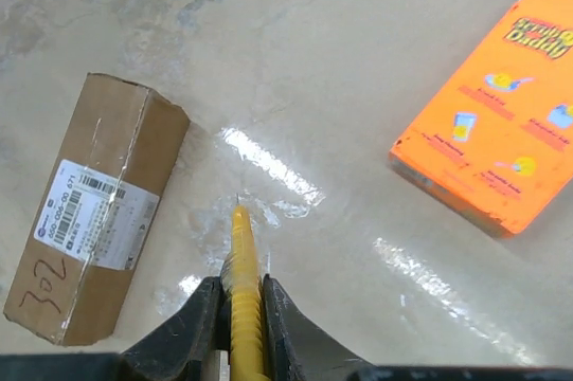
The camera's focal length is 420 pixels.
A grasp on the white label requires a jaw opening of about nine centimetres.
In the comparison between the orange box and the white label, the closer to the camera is the orange box.
